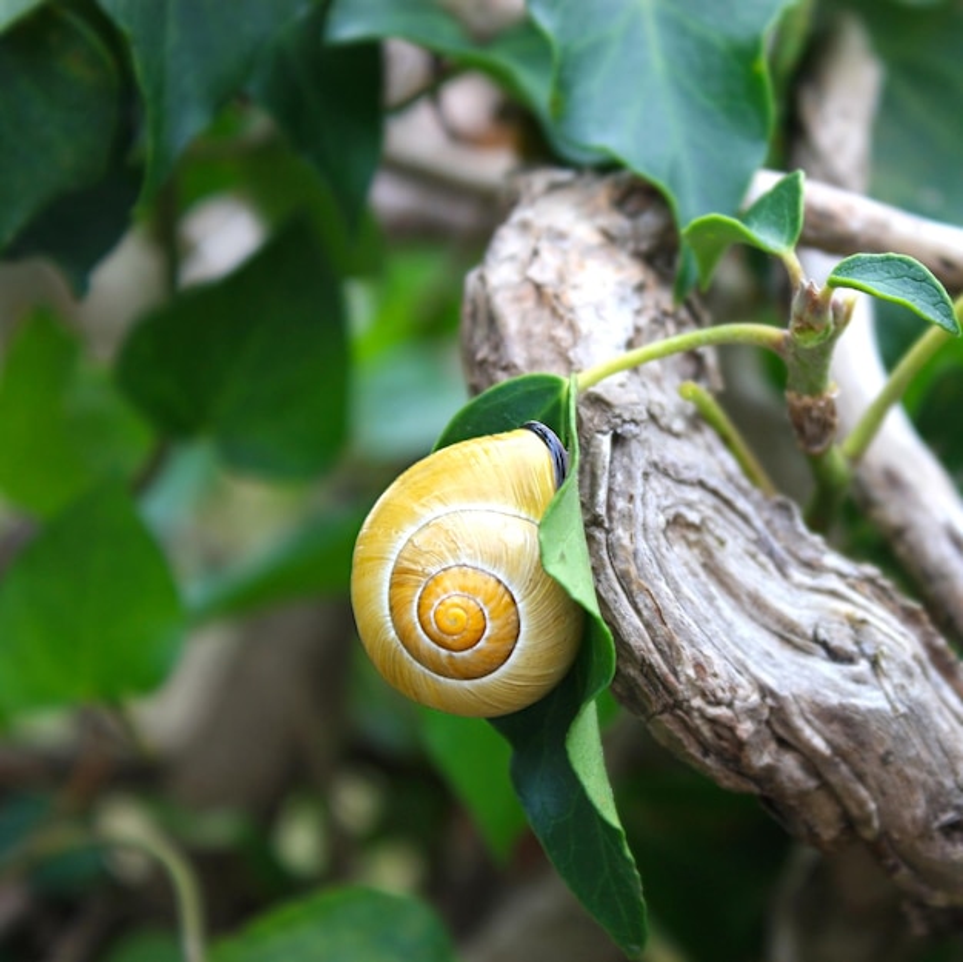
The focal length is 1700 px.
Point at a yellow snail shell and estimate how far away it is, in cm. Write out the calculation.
Pixel: (468, 576)
Edge pixels: (456, 711), (480, 437)
Size in pixels = sqrt((480 - 456)^2 + (711 - 437)^2) = 275 px
Actual size ≈ 2.1 cm
Depth = focal length * actual size / size in pixels = 1700 * 2.1 / 275 = 13.0 cm
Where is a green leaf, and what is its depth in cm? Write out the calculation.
Pixel: (251, 360)
Edge pixels: (186, 434), (331, 271)
Size in pixels = sqrt((331 - 186)^2 + (434 - 271)^2) = 218 px
Actual size ≈ 2.8 cm
Depth = focal length * actual size / size in pixels = 1700 * 2.8 / 218 = 21.8 cm
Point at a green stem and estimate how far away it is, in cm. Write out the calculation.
Pixel: (685, 345)
Edge pixels: (576, 377), (785, 331)
Size in pixels = sqrt((785 - 576)^2 + (377 - 331)^2) = 214 px
Actual size ≈ 1.7 cm
Depth = focal length * actual size / size in pixels = 1700 * 1.7 / 214 = 13.5 cm
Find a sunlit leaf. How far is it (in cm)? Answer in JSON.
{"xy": [897, 285], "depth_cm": 12.8}
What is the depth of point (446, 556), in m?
0.131
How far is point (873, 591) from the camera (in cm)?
14.8
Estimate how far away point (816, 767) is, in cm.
14.0
